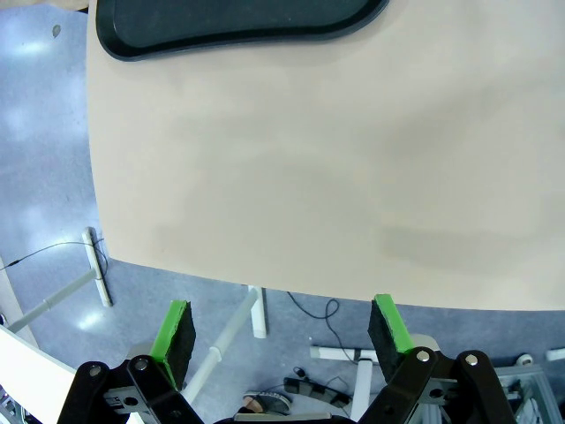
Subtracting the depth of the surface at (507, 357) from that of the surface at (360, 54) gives -35 in.
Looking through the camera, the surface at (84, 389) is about 3 in away.
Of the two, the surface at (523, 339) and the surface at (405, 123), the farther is the surface at (523, 339).
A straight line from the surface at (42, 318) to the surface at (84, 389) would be 116 in long.
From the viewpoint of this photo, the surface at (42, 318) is 82 in away.
